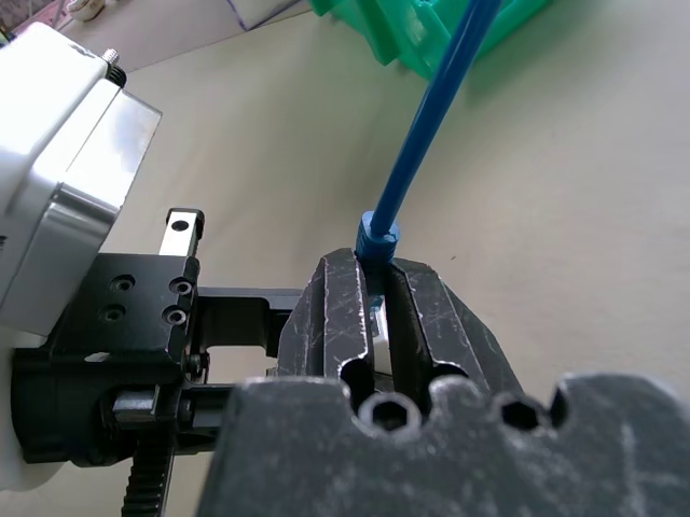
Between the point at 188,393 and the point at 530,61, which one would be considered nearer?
the point at 188,393

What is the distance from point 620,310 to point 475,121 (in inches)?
3.93

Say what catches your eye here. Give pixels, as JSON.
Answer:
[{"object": "blue cable", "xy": [426, 129]}]

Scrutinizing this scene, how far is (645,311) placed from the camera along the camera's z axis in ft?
0.390

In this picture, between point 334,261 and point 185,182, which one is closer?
point 334,261

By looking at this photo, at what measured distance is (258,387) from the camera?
5.1cm

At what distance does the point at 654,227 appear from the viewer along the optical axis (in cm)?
12.8

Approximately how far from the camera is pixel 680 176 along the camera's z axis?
132 millimetres

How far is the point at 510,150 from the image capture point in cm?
16.8

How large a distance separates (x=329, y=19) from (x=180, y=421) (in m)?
0.278

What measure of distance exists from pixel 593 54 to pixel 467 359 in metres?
0.165

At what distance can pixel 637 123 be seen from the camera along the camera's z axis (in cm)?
14.7

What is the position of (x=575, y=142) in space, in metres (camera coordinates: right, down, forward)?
(0.087, -0.042, 0.155)

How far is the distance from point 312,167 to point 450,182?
77 mm

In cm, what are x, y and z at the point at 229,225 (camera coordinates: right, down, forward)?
(-6.0, -1.7, 23.1)

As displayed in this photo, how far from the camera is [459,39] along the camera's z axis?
0.067 metres

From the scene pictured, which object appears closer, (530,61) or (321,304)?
(321,304)

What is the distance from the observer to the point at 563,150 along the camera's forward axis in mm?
156
